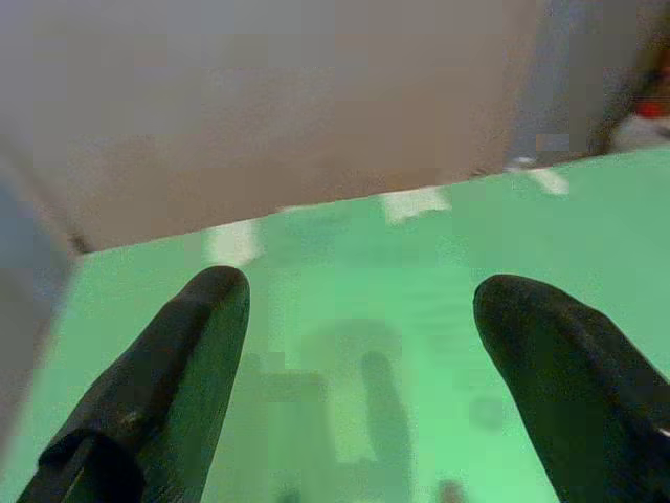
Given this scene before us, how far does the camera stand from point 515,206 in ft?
1.00

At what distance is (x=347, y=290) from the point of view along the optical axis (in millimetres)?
269

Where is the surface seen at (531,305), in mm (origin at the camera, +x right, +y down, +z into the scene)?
(37, 10, 83)

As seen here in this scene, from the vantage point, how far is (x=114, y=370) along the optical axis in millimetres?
64

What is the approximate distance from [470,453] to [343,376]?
0.07 m

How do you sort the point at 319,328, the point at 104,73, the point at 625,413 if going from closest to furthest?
the point at 625,413, the point at 319,328, the point at 104,73

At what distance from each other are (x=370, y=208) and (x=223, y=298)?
0.795 feet

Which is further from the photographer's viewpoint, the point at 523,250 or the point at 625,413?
the point at 523,250

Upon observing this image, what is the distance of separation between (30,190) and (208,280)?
0.68 meters

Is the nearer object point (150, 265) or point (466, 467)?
point (466, 467)

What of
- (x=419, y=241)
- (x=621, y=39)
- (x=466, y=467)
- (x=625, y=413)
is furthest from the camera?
(x=621, y=39)

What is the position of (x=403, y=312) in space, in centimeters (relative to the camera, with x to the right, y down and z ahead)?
(3.8, 3.5, 25.4)

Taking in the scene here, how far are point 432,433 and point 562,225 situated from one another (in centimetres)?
17.2

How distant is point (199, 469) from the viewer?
0.07 meters

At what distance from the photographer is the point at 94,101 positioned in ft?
1.88

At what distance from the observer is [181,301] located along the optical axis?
80 mm

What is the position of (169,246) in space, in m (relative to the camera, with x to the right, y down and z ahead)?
(-0.125, -0.006, 0.314)

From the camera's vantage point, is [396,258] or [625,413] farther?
[396,258]

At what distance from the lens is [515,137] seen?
2.940 feet

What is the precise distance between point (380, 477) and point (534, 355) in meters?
0.14

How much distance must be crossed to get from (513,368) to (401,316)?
6.45 inches

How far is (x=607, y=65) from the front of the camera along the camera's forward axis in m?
0.86

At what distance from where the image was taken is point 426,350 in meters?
0.24
